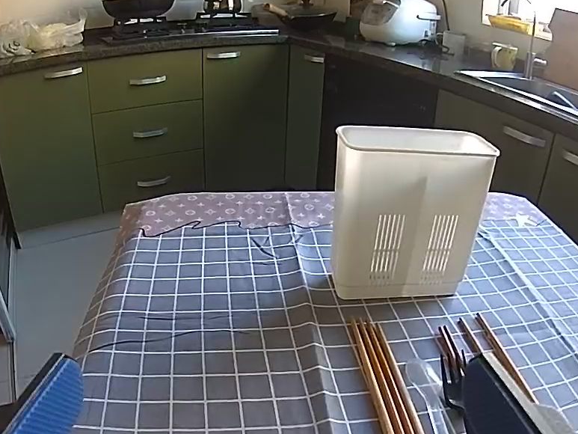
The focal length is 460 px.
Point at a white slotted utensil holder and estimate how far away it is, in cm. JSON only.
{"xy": [414, 222], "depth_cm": 40.1}
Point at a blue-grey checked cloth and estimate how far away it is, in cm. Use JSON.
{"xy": [216, 415], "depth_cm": 32.2}
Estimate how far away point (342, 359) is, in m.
0.376
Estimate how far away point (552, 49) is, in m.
1.289
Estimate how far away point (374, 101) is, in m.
1.495
